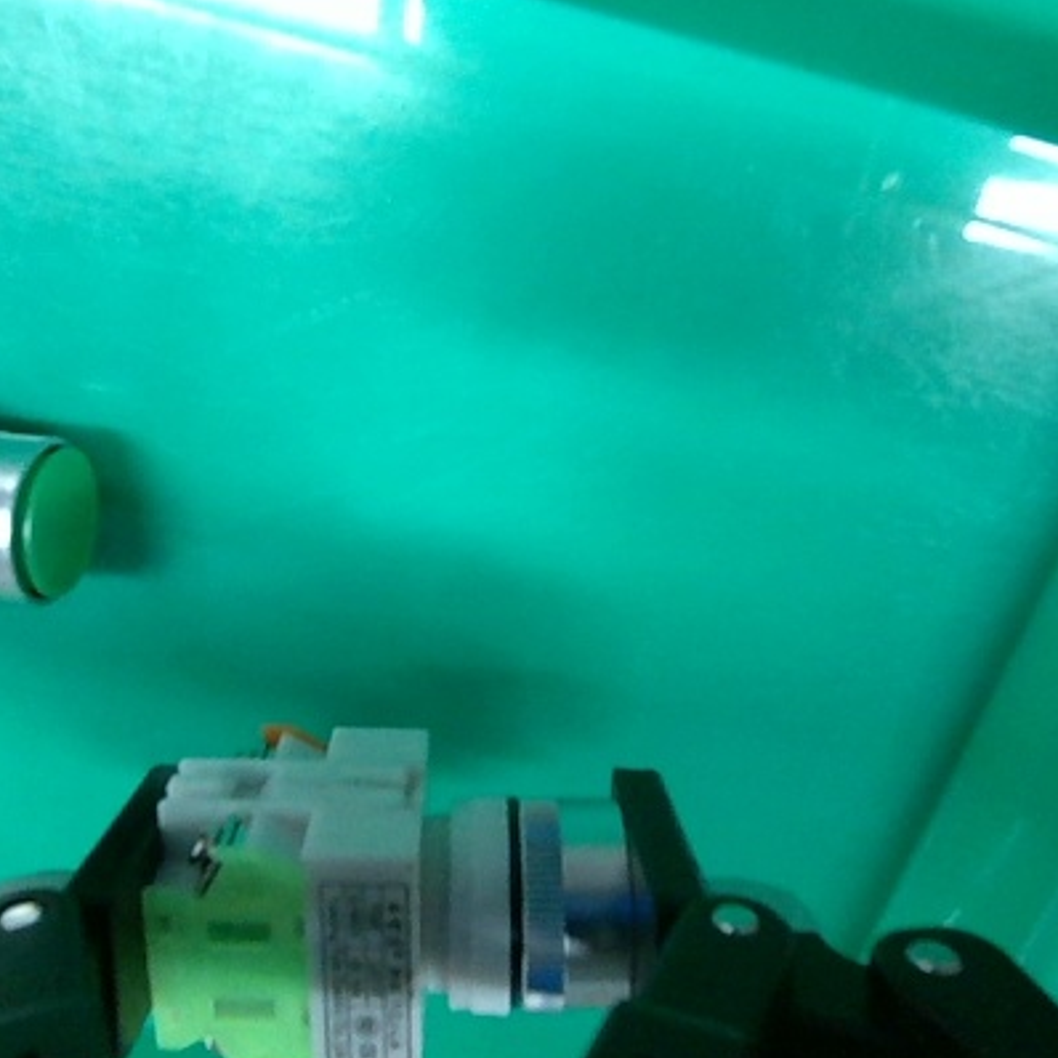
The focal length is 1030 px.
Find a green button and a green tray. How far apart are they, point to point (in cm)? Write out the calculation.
Green button: pixel (57, 509), depth ~ 16.2 cm
Green tray: pixel (679, 296), depth ~ 15.7 cm
Difference across the image ~ 10.2 cm
Depth difference = 16.2 - 15.7 = 0.5 cm
Straight-line distance = sqrt(difference across the image**2 + depth difference**2) = sqrt(10.2**2 + 0.5**2) = 10.2 cm
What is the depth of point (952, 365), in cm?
15.6
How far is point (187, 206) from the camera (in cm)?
15.9
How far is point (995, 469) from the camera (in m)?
0.160
